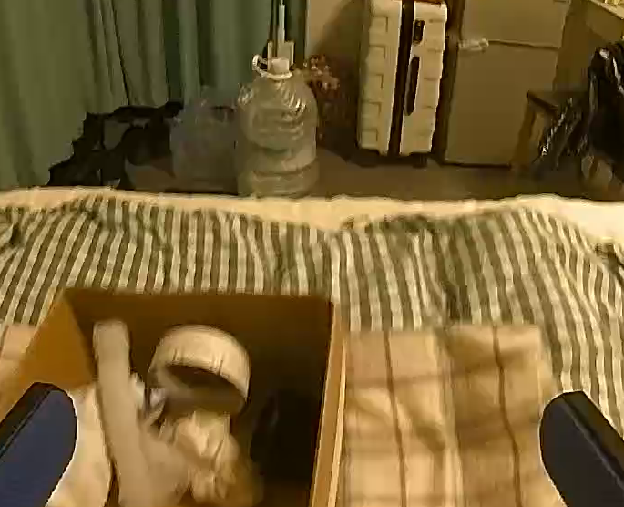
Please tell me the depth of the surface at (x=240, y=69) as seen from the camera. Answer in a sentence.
In this image, the depth of the surface at (x=240, y=69) is roughly 2.15 meters.
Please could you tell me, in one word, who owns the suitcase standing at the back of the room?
Unknown
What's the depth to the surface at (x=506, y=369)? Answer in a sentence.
The image puts the surface at (x=506, y=369) at a depth of 0.40 meters.
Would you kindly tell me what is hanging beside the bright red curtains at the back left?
The curtains at the back left are actually green, not red.
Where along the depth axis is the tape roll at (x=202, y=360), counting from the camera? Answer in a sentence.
The camera depth at the tape roll at (x=202, y=360) is 0.38 meters.
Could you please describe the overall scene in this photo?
An open cardboard box holding several pale items sits on a bed with patterned bedding, between two dark gripper fingers. Behind the bed are a large clear water jug, a suitcase, and some curtains. The room looks dimly lit with a warm tint.
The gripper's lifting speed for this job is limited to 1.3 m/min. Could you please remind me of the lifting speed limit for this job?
1.3 m/min
